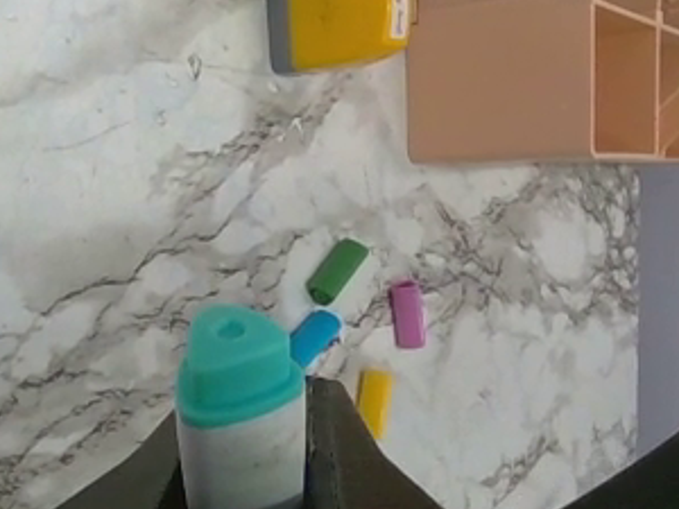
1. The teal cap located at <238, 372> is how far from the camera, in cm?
8.7 cm.
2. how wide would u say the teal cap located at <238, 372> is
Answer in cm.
1.2 cm.
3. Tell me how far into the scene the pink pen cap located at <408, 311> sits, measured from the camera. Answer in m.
0.408 m.
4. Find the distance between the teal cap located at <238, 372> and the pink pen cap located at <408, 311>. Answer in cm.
32.5 cm.
